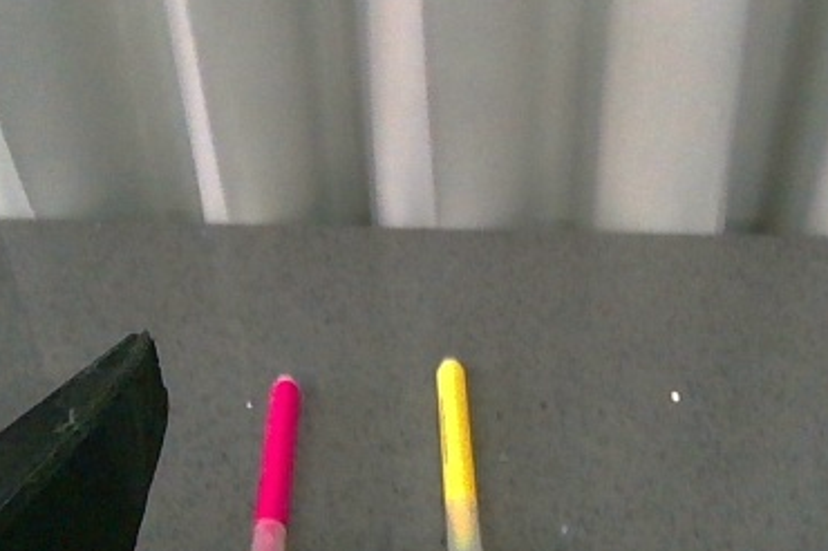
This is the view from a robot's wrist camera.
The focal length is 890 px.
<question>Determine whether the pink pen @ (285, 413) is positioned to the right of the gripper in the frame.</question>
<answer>Nope.</answer>
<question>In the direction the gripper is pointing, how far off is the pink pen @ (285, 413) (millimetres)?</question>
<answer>270</answer>
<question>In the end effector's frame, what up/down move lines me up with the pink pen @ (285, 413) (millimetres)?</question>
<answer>284 down</answer>
